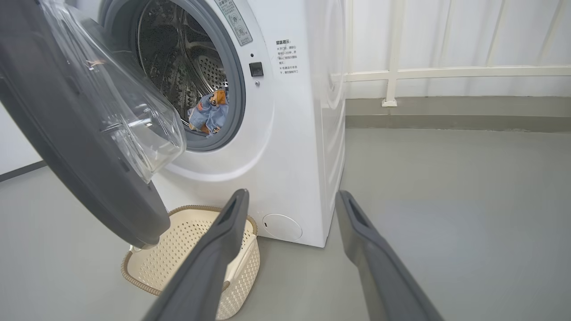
**Question:** What distance separates the spot at (50,294) from the camera? Answer in cm. Reply in plain English.
**Answer:** In camera coordinates, the spot at (50,294) has a depth of 55.8cm.

**Question:** ok so the spot at (388,13) and the spot at (157,220), which one is further away from the camera in this shot
Reply in plain English.
**Answer:** When the spot at (388,13) and the spot at (157,220) are compared by camera distance, the farther is the spot at (388,13).

**Question:** What is the true 3D distance from the spot at (414,185) to the spot at (157,220)? Answer in cm. Reply in plain English.
**Answer:** The vector from the spot at (414,185) to the spot at (157,220) has a length of 72.0cm.

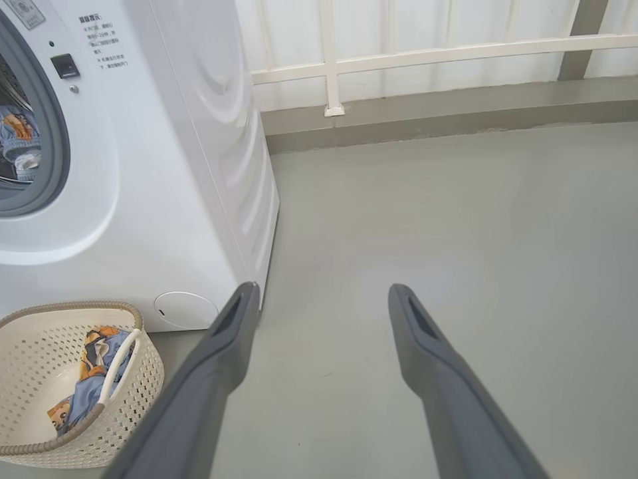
**Question:** What distance separates the spot at (375,428) from the camera? Answer in cm. Reply in plain English.
**Answer:** In camera coordinates, the spot at (375,428) has a depth of 42.8cm.

**Question:** ok so the spot at (270,190) and the spot at (257,58), which one is further away from the camera in this shot
Reply in plain English.
**Answer:** When the spot at (270,190) and the spot at (257,58) are compared by camera distance, the farther is the spot at (257,58).

**Question:** What is the true 3D distance from the spot at (488,74) to the spot at (568,191)? Answer in cm. Reply in plain English.
**Answer:** The vector from the spot at (488,74) to the spot at (568,191) has a length of 63.0cm.

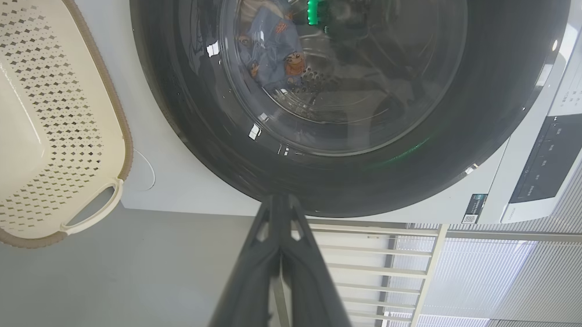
**Question:** What distance separates the spot at (118,13) from the camera? Answer in cm. Reply in plain English.
**Answer:** In camera coordinates, the spot at (118,13) has a depth of 35.1cm.

**Question:** ok so the spot at (186,246) and the spot at (31,255), which one is further away from the camera in this shot
Reply in plain English.
**Answer:** When the spot at (186,246) and the spot at (31,255) are compared by camera distance, the farther is the spot at (186,246).

**Question:** What is the true 3D distance from the spot at (31,255) to the spot at (157,182)? Answer in cm. Reply in plain English.
**Answer:** The vector from the spot at (31,255) to the spot at (157,182) has a length of 20.6cm.

